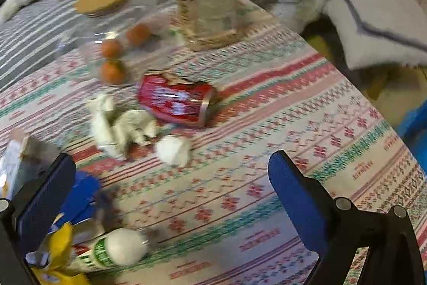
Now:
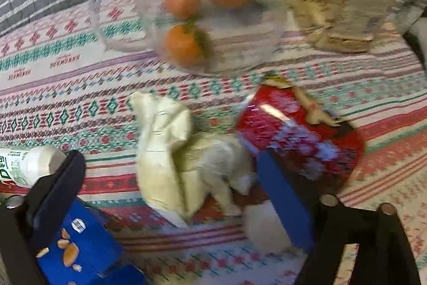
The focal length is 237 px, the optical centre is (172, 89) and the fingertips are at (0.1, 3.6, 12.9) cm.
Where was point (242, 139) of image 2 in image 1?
[145, 108]
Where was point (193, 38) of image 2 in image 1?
[116, 67]
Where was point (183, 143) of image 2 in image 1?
[111, 113]
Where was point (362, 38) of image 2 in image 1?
[226, 34]
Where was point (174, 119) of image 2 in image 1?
[104, 103]
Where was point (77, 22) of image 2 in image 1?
[50, 75]
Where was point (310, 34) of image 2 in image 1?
[190, 44]
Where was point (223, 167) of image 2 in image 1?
[133, 119]
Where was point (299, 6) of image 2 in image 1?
[182, 29]
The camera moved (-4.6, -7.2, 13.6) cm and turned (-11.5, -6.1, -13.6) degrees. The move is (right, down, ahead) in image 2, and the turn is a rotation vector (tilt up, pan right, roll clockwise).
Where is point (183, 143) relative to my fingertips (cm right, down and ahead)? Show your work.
Same point in image 1: (111, 113)
Lens distortion: small
Corrected for the turn = (111, 113) rotated by (11.5, 6.1, 13.6) degrees = (139, 54)
Parallax in y = 54 - 143 = -89 px
Pixels from centre = 54 - 89 = -35 px
Depth = (focal length * move down - pixels from centre * move ahead) / parallax = (237 * (-7.2) - (-35) * 13.6) / (-89) = (-1706.4 - (-476)) / (-89) = -1230.4 / (-89) = 13.8 cm
Right of the camera = (x - centre x) * depth / focal length = (183 - 172) * 13.8 / 237 = 0.6 cm
Down from the camera = (y - centre y) * depth / focal length = (143 - 89) * 13.8 / 237 = 3.1 cm
Offset = (right, down, depth) - fingertips = (0.6, 3.1, 13.8) - (0.1, 3.6, 12.9) = (0.5, -0.5, 0.9) cm
Between the fingers? maybe
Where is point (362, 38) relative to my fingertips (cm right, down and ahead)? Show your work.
Same point in image 1: (226, 34)
Lens distortion: too large to triangulate
Depth by eye: about 17.3 cm
Right of the camera: about 18.9 cm
Down from the camera: about -5.0 cm
Offset = (right, down, depth) - fingertips = (18.9, -5.0, 17.3) - (0.1, 3.6, 12.9) = (18.8, -8.6, 4.4) cm
Between the fingers? no
